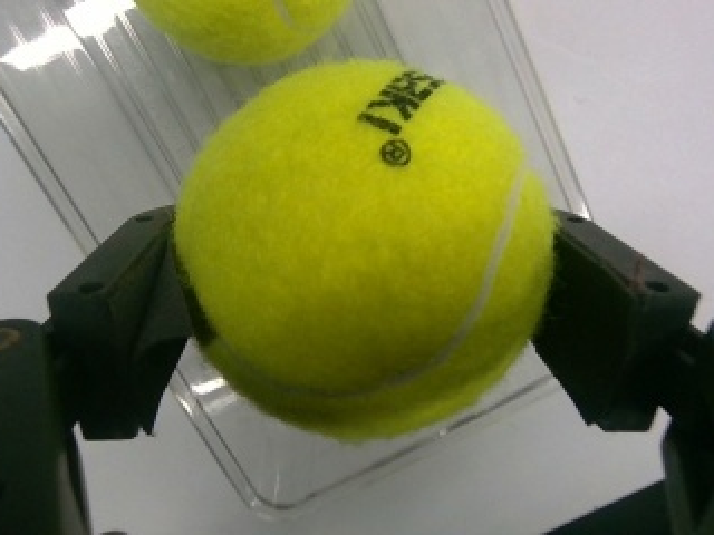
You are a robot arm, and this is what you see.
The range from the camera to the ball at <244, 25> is 0.111 m.
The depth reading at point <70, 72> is 0.154 m.
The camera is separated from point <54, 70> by 0.153 m.
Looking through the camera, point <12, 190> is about 0.159 m away.
